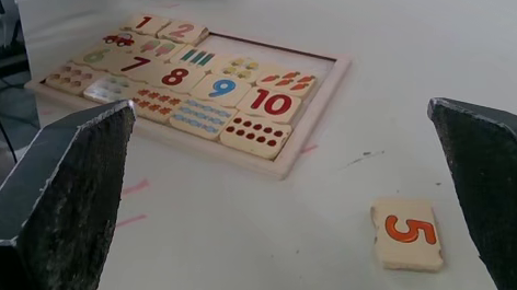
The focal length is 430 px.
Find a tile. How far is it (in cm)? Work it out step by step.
Pixel: (408, 241)
Opposite edges: (375, 239), (436, 231)
Span in the image = √((436 - 375)² + (239 - 231)²) = 62 px
Actual span ≈ 2.7 cm
Distance = focal length · actual span / span in the image = 430 · 2.7 / 62 = 18.7 cm
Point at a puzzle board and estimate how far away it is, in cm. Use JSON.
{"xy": [239, 100], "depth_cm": 27.2}
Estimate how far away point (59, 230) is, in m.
0.064
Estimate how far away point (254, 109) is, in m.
0.264
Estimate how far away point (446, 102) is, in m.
0.093
